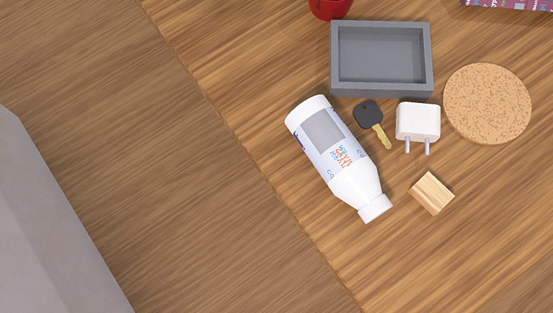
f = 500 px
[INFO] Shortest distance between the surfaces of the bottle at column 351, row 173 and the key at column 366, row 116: 1 inch
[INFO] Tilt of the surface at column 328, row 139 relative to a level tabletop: 10°
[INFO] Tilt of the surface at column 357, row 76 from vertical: 90°
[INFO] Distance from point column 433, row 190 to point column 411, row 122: 3 inches
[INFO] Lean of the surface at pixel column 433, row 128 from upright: 86°
